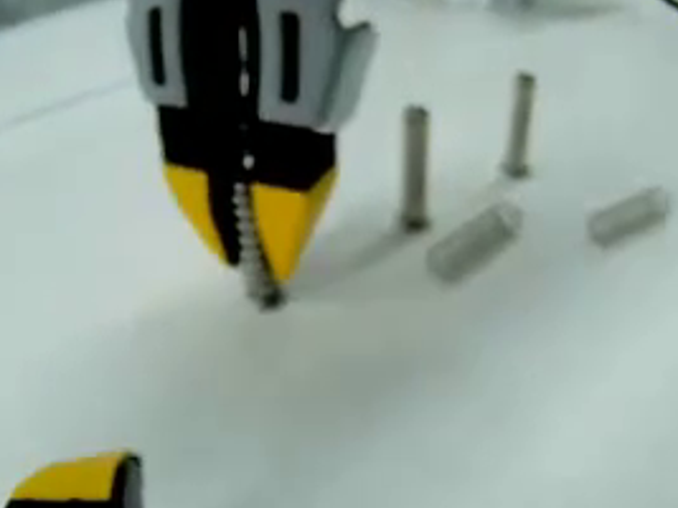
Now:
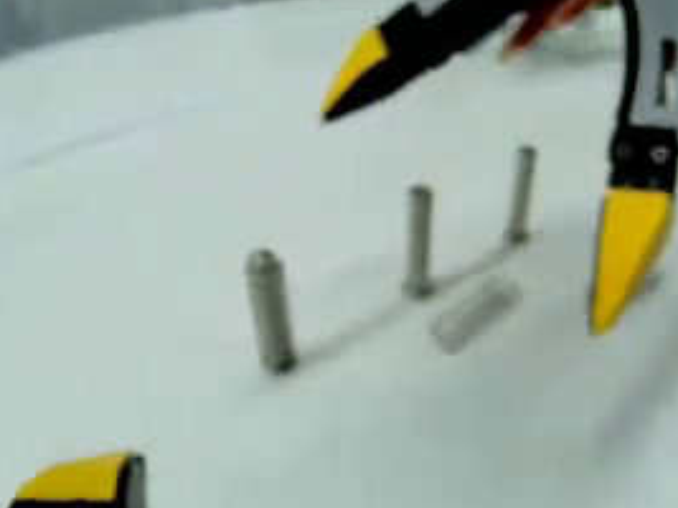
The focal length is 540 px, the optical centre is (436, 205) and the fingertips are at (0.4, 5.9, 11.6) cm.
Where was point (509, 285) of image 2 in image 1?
[509, 216]
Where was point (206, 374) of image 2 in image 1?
[196, 318]
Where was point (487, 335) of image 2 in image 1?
[488, 266]
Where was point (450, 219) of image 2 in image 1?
[447, 148]
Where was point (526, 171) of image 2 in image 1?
[524, 103]
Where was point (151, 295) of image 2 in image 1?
[136, 243]
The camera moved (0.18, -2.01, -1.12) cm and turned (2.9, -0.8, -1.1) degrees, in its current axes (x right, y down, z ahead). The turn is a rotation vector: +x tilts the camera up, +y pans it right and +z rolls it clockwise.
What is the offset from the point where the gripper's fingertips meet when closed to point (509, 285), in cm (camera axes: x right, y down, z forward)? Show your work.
Match in image 1: (509, 216)
Lens distortion: small
With the camera's turn undone = (509, 216) rotated by (-2.9, 0.8, 1.1) degrees = (516, 245)
Parallax in y = 245 - 285 = -40 px
Pixels from centre = 245 - 205 = 40 px
Depth = (focal length * move down - pixels from centre * move ahead) / parallax = (540 * (-2.01) - 40 * (-1.12)) / (-40) = (-1085.4 - (-44.8)) / (-40) = -1040.6 / (-40) = 26.0 cm
Right of the camera = (x - centre x) * depth / focal length = (509 - 436) * 26.0 / 540 = 3.5 cm
Down from the camera = (y - centre y) * depth / focal length = (285 - 205) * 26.0 / 540 = 3.9 cm
Offset = (right, down, depth) - fingertips = (3.5, 3.9, 26.0) - (0.4, 5.9, 11.6) = (3.1, -2.0, 14.4) cm
Would closing now pinch that exact spot? no
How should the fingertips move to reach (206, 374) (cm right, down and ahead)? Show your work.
Match in image 1: (196, 318)
Lens distortion: too large to triangulate
Depth by eye ≈ 21.3 cm
Right of the camera ≈ -10.1 cm
Down from the camera ≈ 7.4 cm
Offset = (right, down, depth) - fingertips = (-10.1, 7.4, 21.3) - (0.4, 5.9, 11.6) = (-10.5, 1.5, 9.7) cm
Would closing now pinch that exact spot? no
